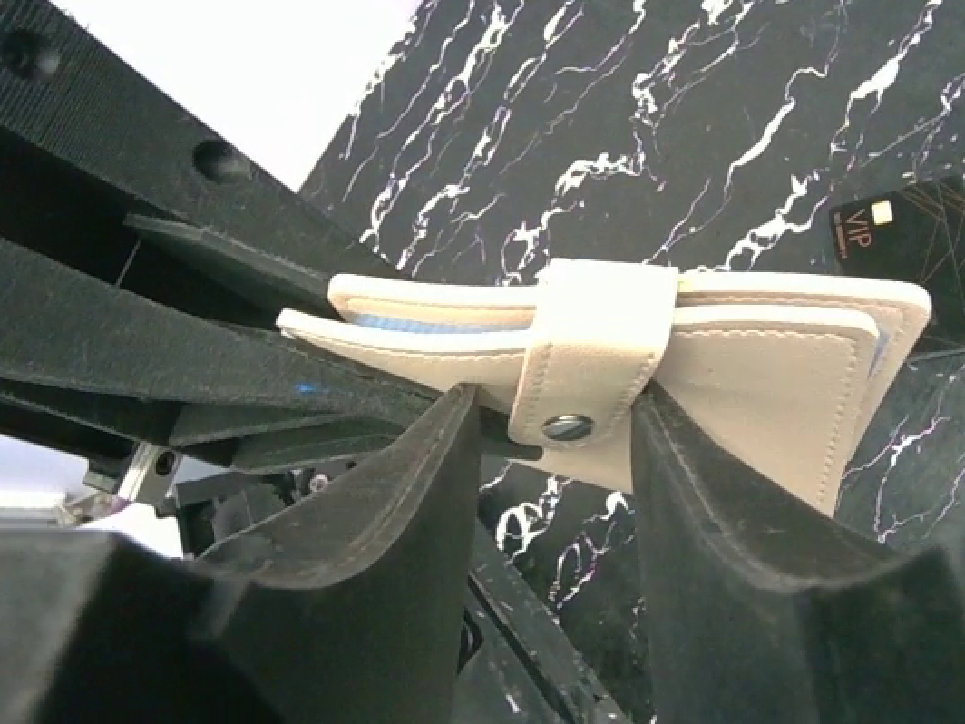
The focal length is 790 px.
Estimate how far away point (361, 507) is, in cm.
8.7
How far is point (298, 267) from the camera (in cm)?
14.7
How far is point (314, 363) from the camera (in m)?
0.145
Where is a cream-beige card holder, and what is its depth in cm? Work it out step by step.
Location: (773, 351)
Endpoints: (312, 344), (881, 399)
Size in pixels = sqrt((881 - 312)^2 + (399 - 344)^2) = 572 px
True size: about 10.2 cm
Distance = focal length * true size / size in pixels = 790 * 10.2 / 572 = 14.1 cm
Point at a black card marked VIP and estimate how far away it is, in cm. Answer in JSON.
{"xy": [906, 234], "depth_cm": 38.5}
